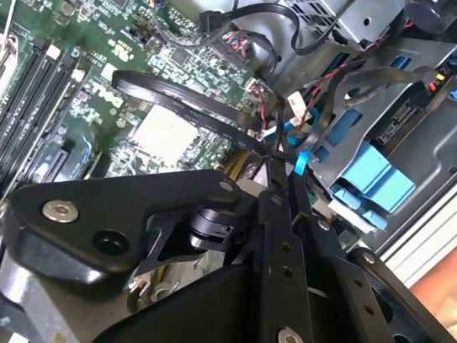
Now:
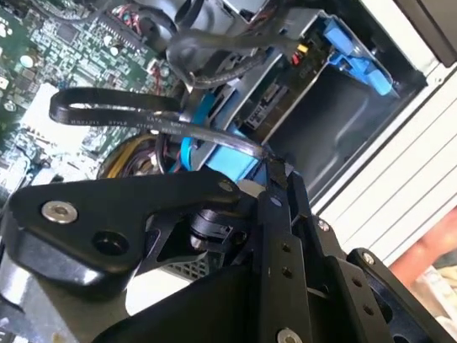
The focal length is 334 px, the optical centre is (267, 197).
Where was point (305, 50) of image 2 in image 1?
[442, 78]
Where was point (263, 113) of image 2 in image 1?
[393, 131]
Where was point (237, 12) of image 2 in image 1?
[358, 41]
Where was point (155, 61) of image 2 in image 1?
[254, 80]
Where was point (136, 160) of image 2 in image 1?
[245, 171]
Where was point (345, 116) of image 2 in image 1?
[441, 131]
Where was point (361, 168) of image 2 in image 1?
out of view
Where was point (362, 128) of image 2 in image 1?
out of view
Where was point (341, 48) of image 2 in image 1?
out of view
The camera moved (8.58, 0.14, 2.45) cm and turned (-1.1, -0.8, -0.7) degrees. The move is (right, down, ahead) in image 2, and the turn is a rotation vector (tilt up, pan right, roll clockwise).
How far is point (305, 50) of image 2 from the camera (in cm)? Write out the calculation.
Match in image 1: (442, 78)
Lens distortion: small
With the camera's turn undone = (442, 78) rotated by (1.1, 0.8, 0.7) degrees = (451, 72)
Disparity in x = 451 - 305 = 146 px
Pixels from centre = 451 - 267 = 184 px
Depth = (focal length · move right - pixels from centre · move ahead) / disparity = (334 · 8.58 - 184 · 2.45) / 146 = (2865.72 - 450.8) / 146 = 2414.92 / 146 = 16.5 cm
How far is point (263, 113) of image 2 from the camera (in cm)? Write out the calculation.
Match in image 1: (393, 131)
Lens distortion: small
With the camera's turn undone = (393, 131) rotated by (1.1, 0.8, 0.7) degrees = (400, 126)
Disparity in x = 400 - 263 = 137 px
Pixels from centre = 400 - 267 = 133 px
Depth = (focal length · move right - pixels from centre · move ahead) / disparity = (334 · 8.58 - 133 · 2.45) / 137 = (2865.72 - 325.85) / 137 = 2539.87 / 137 = 18.5 cm
